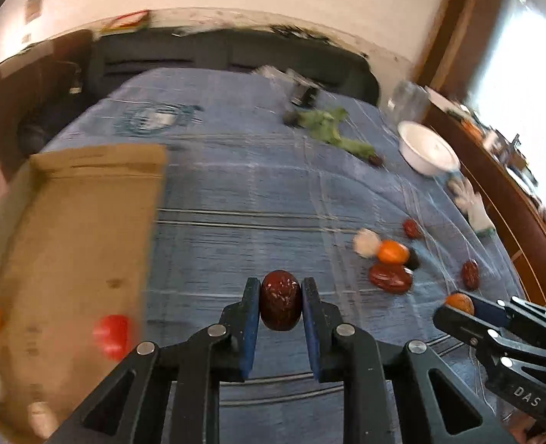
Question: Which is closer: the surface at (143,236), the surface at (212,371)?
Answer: The surface at (212,371)

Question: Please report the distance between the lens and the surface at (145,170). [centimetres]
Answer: 23 cm

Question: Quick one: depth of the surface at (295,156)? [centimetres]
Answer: 31 cm

